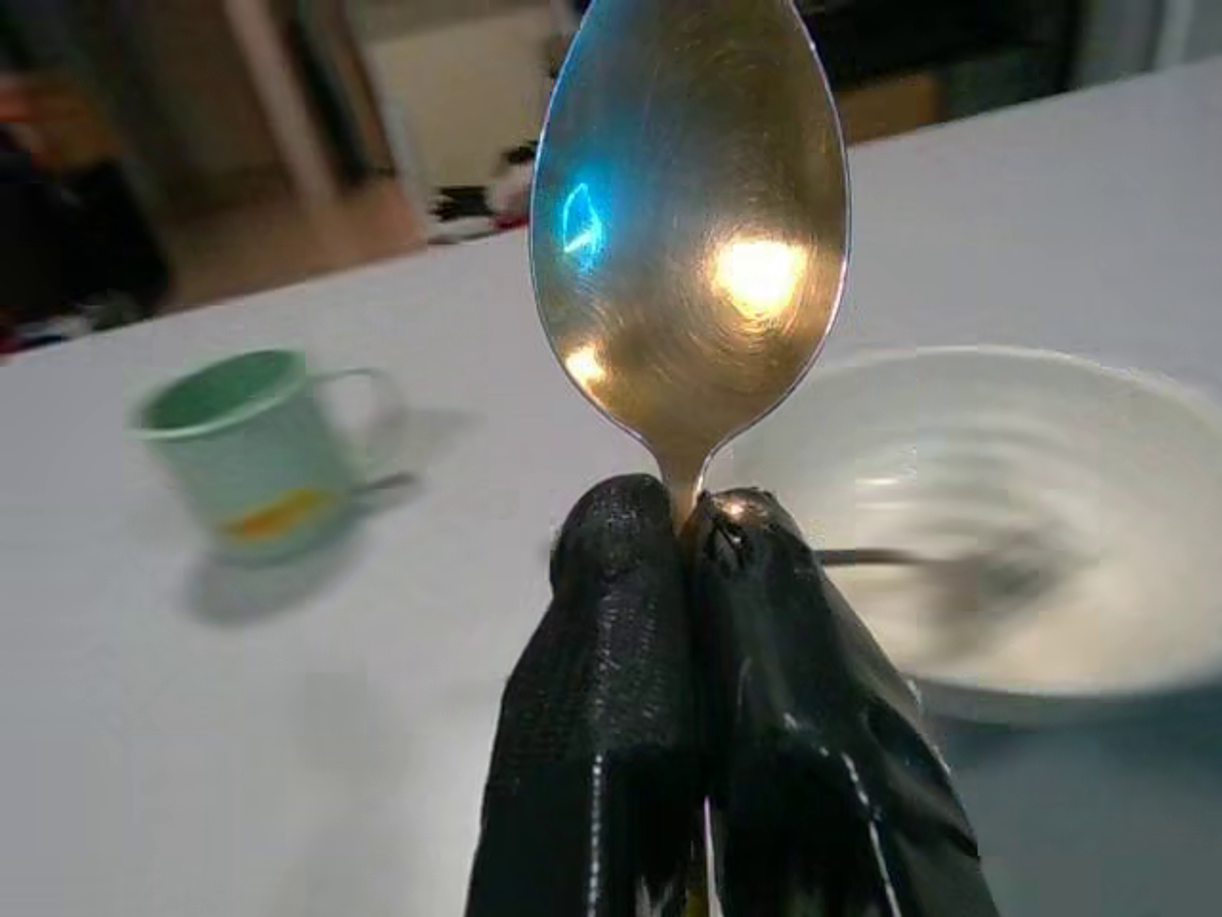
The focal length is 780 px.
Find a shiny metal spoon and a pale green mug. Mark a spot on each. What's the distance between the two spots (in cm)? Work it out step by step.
Shiny metal spoon: pixel (690, 205), depth ≈ 10.8 cm
Pale green mug: pixel (252, 449), depth ≈ 33.6 cm
Offset across the image ≈ 17.1 cm
Depth offset = 33.6 − 10.8 = 22.8 cm
Distance = √(offset across the image² + depth offset²) = √(17.1² + 22.8²) = 28.5 cm
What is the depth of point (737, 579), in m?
0.075
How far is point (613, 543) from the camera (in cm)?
8.4
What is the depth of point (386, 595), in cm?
34.7
